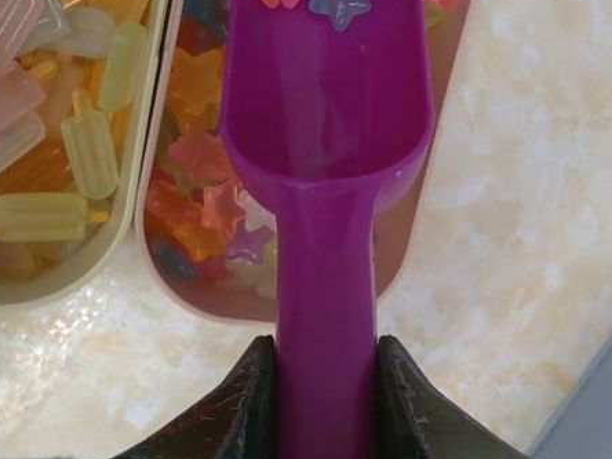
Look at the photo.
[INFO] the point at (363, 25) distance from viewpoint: 185 mm
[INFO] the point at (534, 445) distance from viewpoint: 336 mm
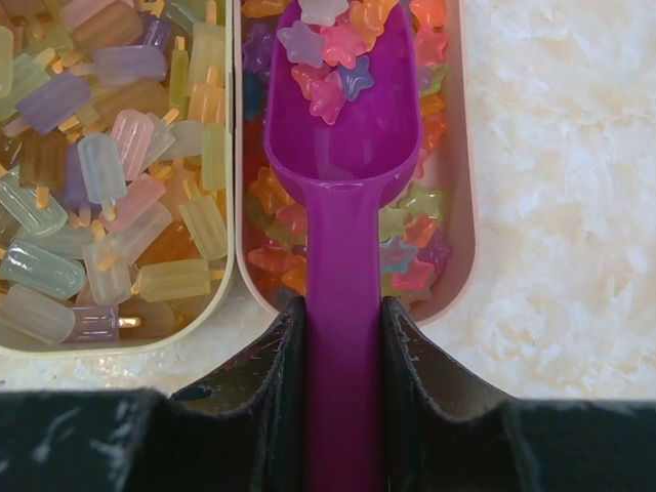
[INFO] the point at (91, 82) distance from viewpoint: 185 mm
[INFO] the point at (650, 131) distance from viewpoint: 255 mm
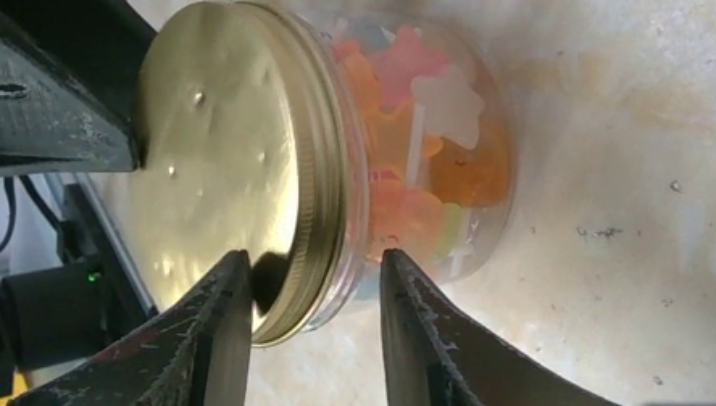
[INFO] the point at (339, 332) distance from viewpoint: 257 mm
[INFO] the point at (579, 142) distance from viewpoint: 162 mm
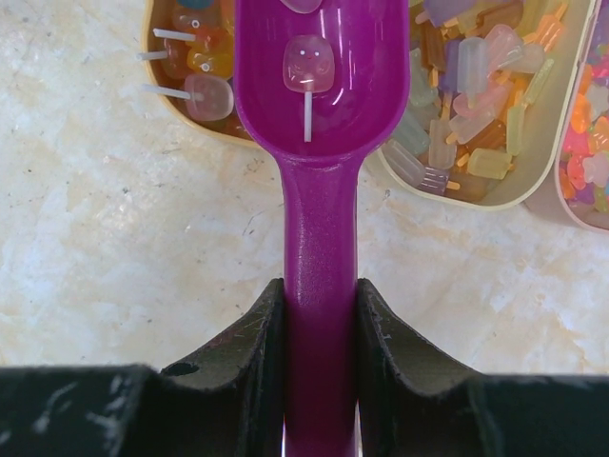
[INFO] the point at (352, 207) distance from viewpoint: 128 mm
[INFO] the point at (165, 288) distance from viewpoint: 233 mm
